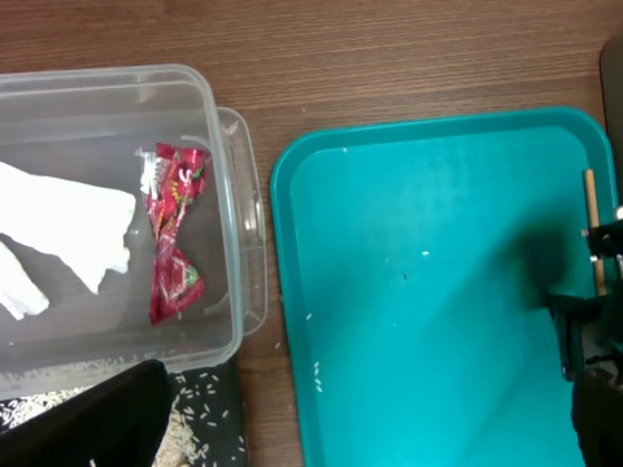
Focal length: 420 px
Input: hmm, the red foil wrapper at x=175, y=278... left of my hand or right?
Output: left
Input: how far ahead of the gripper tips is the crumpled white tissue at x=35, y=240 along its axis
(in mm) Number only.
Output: 203
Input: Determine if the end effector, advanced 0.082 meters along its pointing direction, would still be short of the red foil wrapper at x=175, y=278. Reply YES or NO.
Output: YES
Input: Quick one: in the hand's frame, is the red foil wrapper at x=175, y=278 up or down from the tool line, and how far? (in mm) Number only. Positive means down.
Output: 100
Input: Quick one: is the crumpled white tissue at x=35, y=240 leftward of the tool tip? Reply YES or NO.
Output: YES
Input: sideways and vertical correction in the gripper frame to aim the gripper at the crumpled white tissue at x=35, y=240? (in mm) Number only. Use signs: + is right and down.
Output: -249, 67
